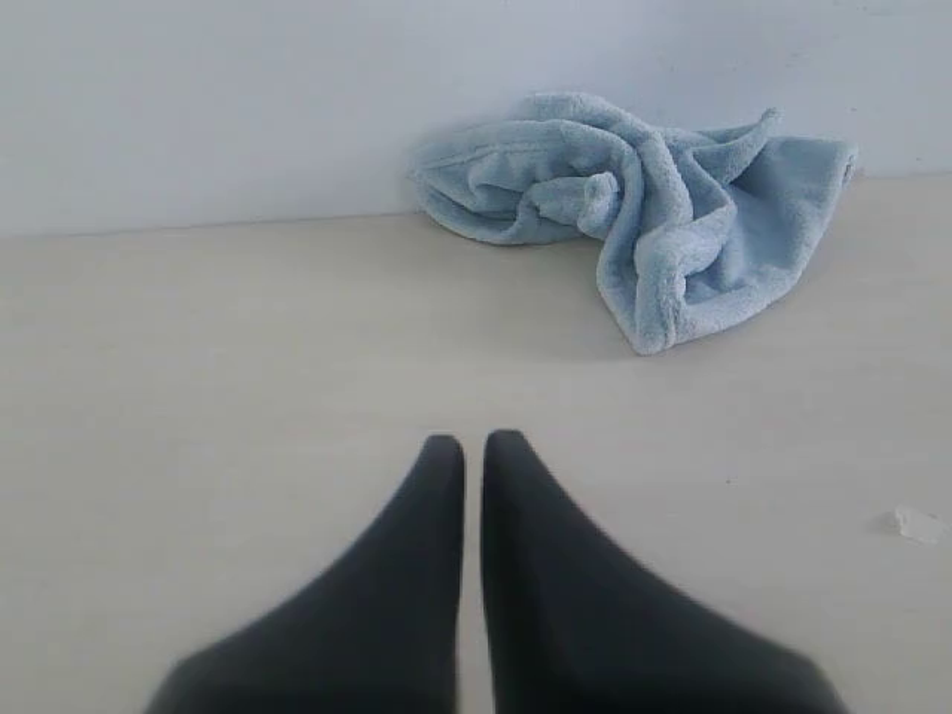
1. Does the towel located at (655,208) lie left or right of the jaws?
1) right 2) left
1) right
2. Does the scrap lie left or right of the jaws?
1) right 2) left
1) right
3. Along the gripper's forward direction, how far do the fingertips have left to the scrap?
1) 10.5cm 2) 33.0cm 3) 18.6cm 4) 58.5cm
3) 18.6cm
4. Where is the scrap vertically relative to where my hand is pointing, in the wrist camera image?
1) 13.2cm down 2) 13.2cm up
1) 13.2cm down
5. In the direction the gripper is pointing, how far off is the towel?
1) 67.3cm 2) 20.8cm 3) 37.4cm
3) 37.4cm
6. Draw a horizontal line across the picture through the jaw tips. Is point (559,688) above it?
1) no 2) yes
1) no
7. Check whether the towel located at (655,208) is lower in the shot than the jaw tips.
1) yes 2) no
2) no
